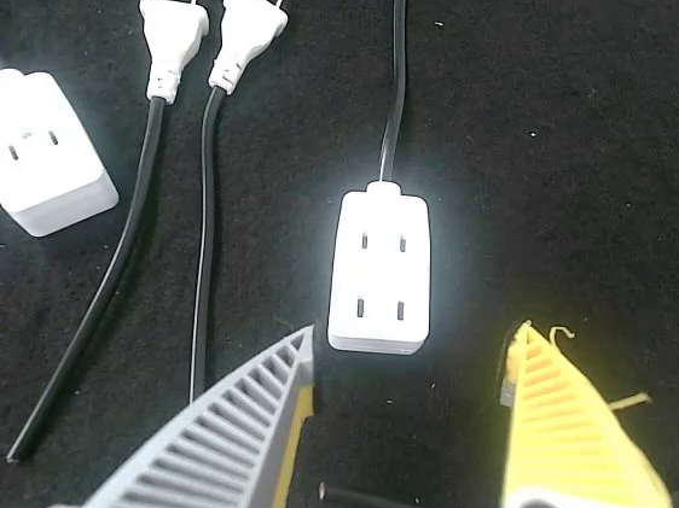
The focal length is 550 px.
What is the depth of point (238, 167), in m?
0.198
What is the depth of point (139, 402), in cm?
16.4
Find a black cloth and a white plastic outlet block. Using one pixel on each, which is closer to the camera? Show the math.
Black cloth: pixel (586, 150), depth ≈ 23.2 cm
White plastic outlet block: pixel (379, 292), depth ≈ 16.4 cm
Comparison: 16.4 < 23.2
Closer: white plastic outlet block
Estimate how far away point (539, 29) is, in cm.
26.3
